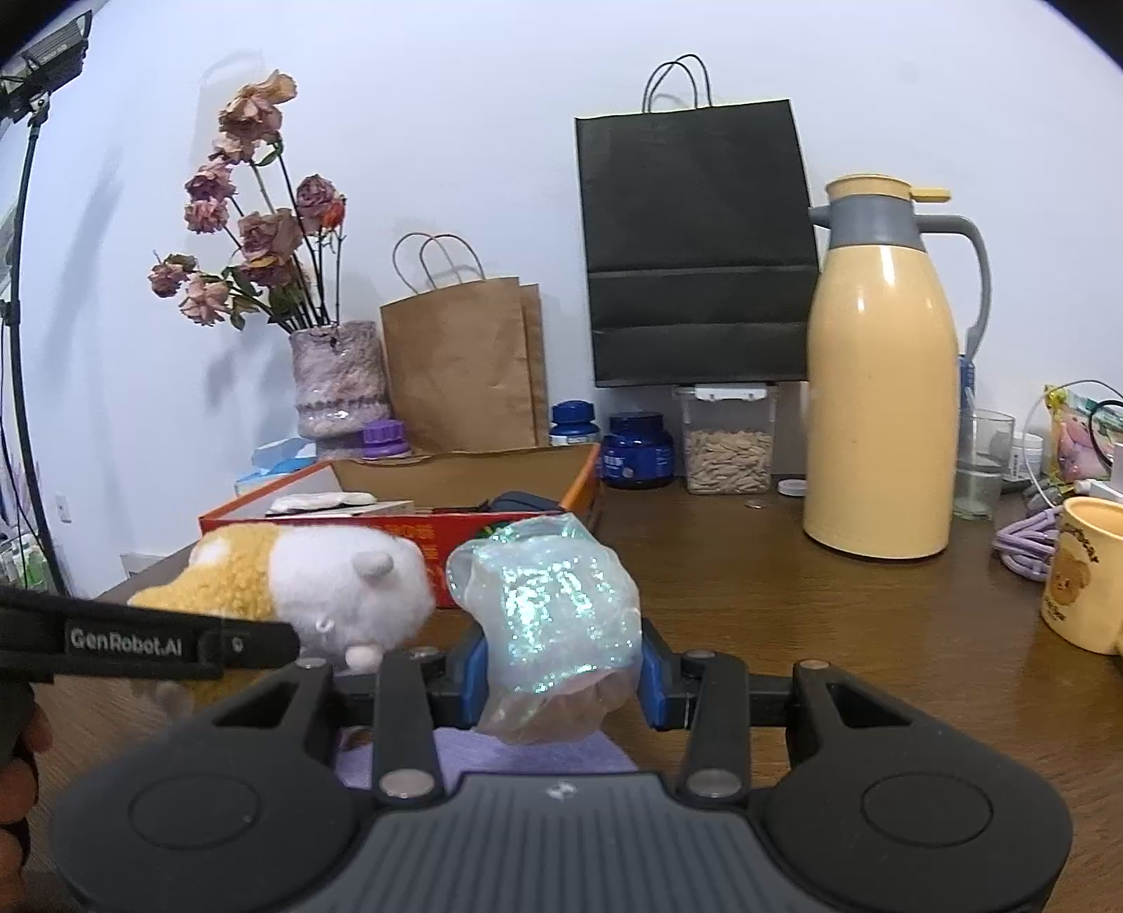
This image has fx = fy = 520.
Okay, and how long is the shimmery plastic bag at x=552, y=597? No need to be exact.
Around 6 cm long.
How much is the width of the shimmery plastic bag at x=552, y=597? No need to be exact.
4 cm wide.
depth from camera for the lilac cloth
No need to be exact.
I'd say 20 cm.
